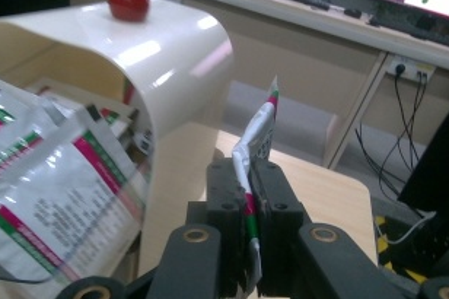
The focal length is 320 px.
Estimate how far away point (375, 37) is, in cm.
133.2
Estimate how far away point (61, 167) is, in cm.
15.4
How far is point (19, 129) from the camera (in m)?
0.151
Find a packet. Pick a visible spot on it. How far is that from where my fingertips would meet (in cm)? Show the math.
Where the fingertips would meet: pixel (235, 186), depth ≈ 11.2 cm
Packet: pixel (51, 218), depth ≈ 14.6 cm
Forward = object depth − fingertip depth = 14.6 − 11.2 = 3.4 cm
Right of the fingertips ≈ -8.2 cm
Down from the fingertips ≈ 1.7 cm
Straight-line distance = √(forward² + right² + down²) = √(3.4² + (-8.2)² + 1.7²) = 9.0 cm
